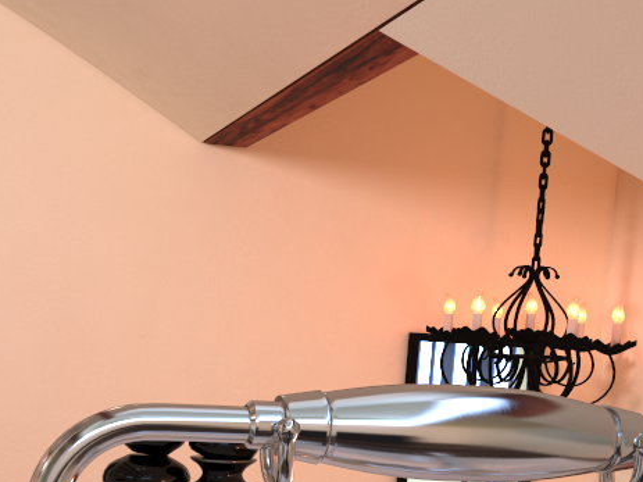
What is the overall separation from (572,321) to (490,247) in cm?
65

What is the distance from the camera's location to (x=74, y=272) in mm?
3490

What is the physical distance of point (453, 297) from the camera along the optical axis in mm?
3822

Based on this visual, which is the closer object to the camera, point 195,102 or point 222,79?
point 222,79

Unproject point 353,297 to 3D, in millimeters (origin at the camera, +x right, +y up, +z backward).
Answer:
(97, -173, -3727)

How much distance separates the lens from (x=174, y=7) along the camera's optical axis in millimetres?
2711

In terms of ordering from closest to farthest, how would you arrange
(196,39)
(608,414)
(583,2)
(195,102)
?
1. (608,414)
2. (583,2)
3. (196,39)
4. (195,102)

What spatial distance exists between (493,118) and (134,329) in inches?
51.0

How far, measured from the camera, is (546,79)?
1.80 meters

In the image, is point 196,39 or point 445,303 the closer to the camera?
point 196,39

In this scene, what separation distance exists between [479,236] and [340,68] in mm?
1461

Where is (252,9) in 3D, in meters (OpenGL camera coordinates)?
(-0.13, 0.44, -2.45)

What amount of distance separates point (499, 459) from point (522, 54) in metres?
1.48

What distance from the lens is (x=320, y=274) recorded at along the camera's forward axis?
3.70 metres

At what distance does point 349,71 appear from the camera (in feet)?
8.31

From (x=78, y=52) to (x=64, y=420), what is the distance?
1.03 metres

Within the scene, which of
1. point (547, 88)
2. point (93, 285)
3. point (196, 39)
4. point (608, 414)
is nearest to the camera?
point (608, 414)

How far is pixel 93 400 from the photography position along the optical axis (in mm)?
3485

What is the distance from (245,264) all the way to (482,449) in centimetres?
326

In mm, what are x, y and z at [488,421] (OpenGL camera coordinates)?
(53, -57, -385)

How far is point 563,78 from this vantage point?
176 cm

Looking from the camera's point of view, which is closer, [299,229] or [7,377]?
[7,377]

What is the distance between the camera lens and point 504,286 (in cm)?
388
